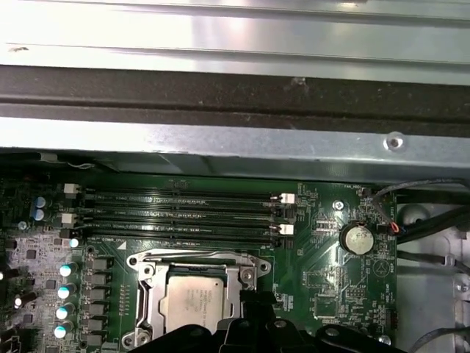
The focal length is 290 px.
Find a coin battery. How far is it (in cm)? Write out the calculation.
Position in the image: (359, 239)
Edge pixels: (339, 239), (374, 239)
Apparent span = 374 − 339 = 35 px
Physical span ≈ 2.4 cm
Depth = focal length × physical span ÷ apparent span = 290 × 2.4 ÷ 35 = 19.9 cm
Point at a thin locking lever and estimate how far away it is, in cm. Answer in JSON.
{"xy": [197, 254], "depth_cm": 20.6}
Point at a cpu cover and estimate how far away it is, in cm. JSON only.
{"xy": [149, 283], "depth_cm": 20.4}
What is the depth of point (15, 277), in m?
0.207
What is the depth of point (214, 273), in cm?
20.3
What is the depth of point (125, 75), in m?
0.064
